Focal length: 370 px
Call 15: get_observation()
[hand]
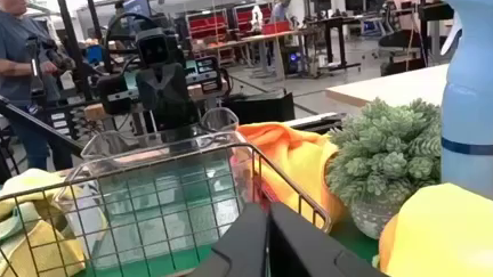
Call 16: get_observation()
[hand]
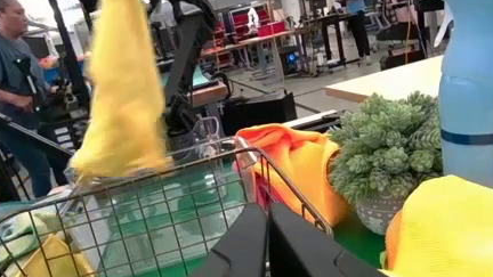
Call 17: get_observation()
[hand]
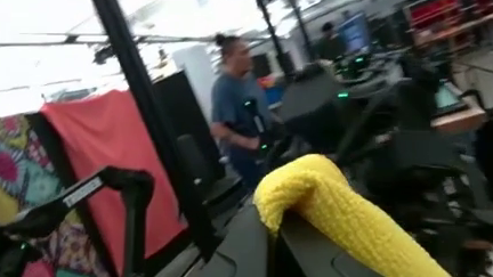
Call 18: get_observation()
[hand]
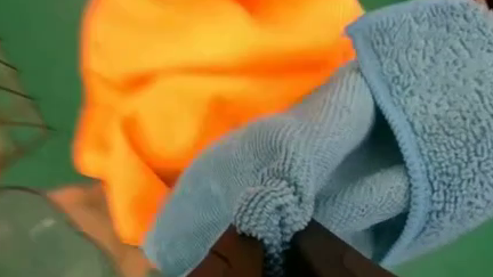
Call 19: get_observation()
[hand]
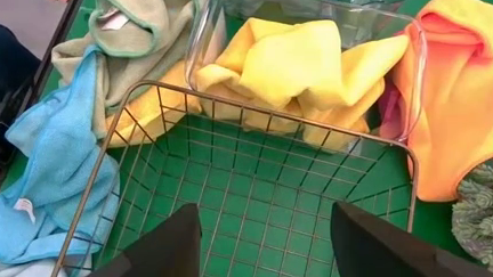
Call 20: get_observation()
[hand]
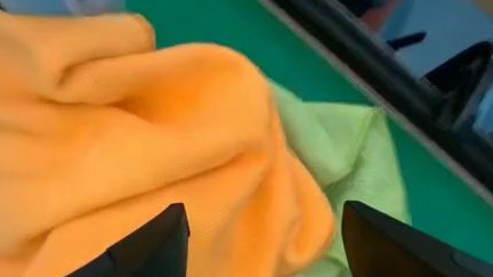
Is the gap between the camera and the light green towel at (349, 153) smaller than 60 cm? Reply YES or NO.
YES.
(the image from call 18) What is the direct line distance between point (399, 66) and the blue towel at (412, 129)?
roughly 1.7 cm
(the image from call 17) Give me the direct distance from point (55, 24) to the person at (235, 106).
Roughly 219.7 cm in a straight line.
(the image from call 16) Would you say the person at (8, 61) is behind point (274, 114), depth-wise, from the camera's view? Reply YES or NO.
NO.
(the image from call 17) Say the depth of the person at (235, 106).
Close to 240.9 cm.
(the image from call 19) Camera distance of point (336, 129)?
Close to 35.2 cm.
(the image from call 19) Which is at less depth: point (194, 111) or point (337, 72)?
That's point (337, 72).
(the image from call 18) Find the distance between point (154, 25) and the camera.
I'd estimate 24.9 cm.
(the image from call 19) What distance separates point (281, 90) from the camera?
It's about 37.1 cm away.
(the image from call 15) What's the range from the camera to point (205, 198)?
I'd say 43.9 cm.
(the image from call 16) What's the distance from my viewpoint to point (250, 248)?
Approximately 7.5 cm.
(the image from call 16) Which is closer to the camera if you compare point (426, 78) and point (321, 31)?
That would be point (426, 78).
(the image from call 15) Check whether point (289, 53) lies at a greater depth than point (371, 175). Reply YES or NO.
YES.
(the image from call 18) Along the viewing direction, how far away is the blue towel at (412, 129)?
That's 10.3 cm.
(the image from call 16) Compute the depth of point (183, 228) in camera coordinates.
Depth: 43.0 cm.
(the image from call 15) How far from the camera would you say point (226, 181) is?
Roughly 44.2 cm from the viewpoint.
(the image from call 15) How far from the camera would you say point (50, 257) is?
The depth is 39.0 cm.
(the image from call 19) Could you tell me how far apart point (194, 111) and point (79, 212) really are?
About 20.2 cm.
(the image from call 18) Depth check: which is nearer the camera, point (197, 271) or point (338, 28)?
Point (197, 271), by the look of it.
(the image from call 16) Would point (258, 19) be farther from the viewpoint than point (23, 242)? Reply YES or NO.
YES.
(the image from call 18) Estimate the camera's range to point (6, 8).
Approximately 27.7 cm.
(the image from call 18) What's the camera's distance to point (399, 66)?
10.4 cm.
